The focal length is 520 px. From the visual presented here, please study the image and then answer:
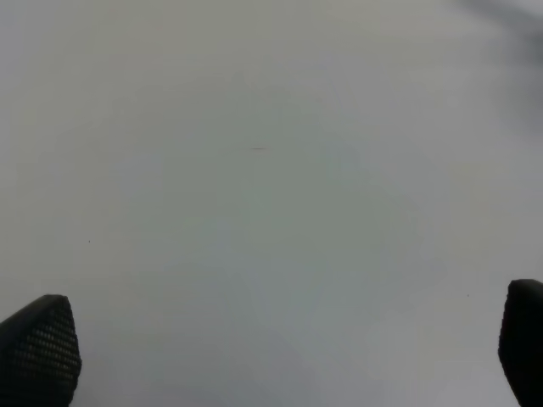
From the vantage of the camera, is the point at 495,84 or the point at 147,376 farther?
the point at 495,84

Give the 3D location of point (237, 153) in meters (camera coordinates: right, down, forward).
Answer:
(-0.032, -0.045, 0.455)

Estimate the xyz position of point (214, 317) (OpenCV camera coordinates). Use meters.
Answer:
(-0.043, 0.081, 0.371)

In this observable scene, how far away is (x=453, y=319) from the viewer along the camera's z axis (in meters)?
0.38

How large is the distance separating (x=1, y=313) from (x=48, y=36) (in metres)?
0.29

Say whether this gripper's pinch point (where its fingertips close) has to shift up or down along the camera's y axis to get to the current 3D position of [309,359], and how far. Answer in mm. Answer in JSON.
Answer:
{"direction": "down", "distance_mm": 79}

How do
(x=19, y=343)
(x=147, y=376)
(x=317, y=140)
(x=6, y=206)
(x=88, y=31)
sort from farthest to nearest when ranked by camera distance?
(x=88, y=31), (x=317, y=140), (x=6, y=206), (x=147, y=376), (x=19, y=343)

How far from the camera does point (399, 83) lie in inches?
20.31

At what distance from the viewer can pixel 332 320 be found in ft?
1.23

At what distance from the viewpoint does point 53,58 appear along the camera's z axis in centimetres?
50.1

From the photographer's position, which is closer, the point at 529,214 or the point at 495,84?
the point at 529,214

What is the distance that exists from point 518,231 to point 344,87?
206 mm

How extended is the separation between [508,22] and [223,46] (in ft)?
1.05

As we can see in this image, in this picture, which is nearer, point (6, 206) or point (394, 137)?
point (6, 206)

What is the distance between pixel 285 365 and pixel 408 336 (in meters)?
0.09

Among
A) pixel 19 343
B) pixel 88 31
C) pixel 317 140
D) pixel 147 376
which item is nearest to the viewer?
pixel 19 343

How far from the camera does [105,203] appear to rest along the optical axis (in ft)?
1.37

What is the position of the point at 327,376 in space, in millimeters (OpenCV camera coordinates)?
(36, 117, 354)

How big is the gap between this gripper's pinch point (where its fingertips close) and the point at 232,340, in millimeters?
254

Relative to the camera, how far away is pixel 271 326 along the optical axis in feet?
1.22

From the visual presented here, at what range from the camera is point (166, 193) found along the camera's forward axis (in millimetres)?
426

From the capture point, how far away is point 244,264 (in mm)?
396

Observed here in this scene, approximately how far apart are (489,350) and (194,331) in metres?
0.21

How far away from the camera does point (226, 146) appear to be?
1.503ft

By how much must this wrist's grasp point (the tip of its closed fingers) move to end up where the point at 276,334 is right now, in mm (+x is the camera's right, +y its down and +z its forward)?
(-2, 64, 247)

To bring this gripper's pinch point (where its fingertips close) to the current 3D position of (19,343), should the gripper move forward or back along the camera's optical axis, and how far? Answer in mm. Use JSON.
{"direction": "back", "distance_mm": 23}

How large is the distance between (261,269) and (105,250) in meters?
0.12
